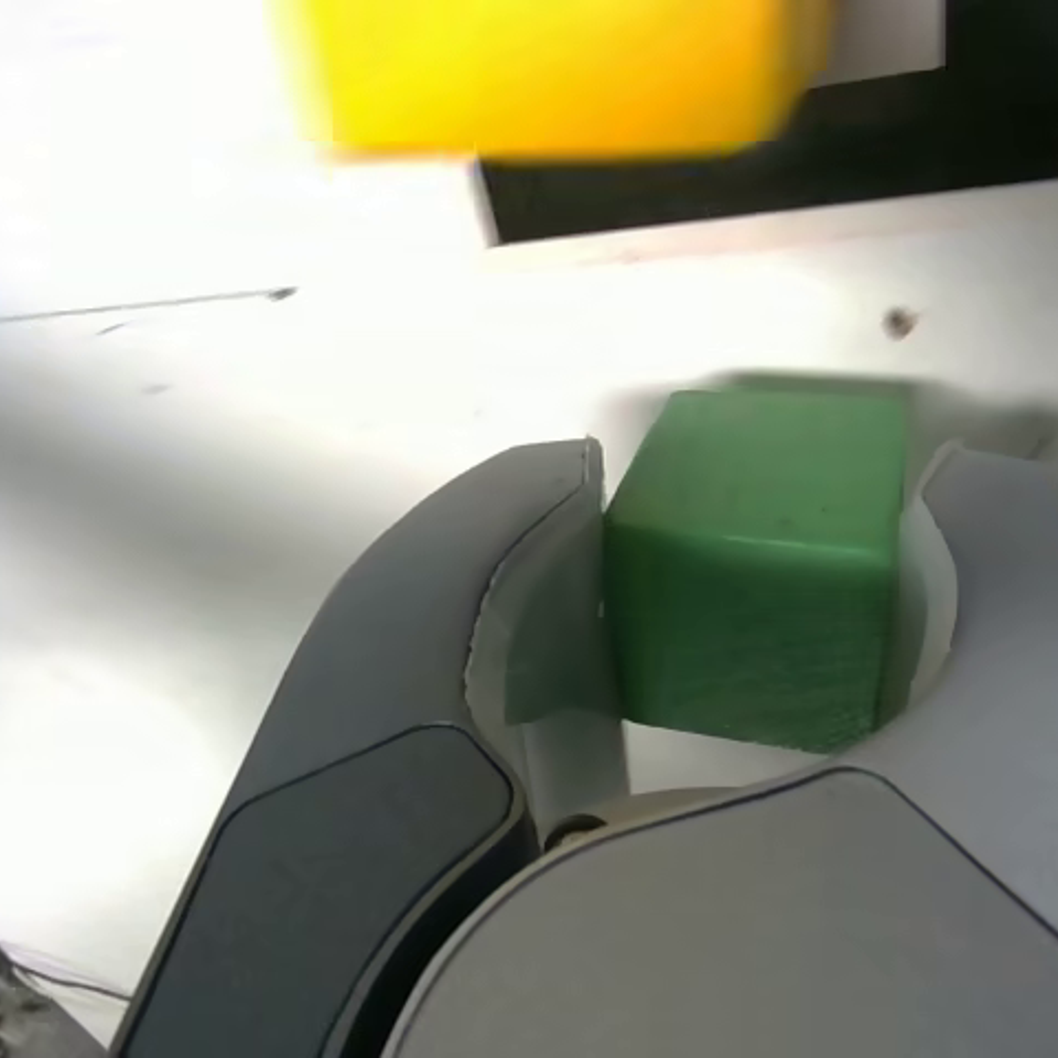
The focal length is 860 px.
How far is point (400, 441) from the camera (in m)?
0.20
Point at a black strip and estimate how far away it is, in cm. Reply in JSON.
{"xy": [975, 122], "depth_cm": 12.9}
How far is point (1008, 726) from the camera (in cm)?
6.7
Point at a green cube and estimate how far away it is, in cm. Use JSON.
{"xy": [754, 508], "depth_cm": 11.7}
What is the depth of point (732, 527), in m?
0.11
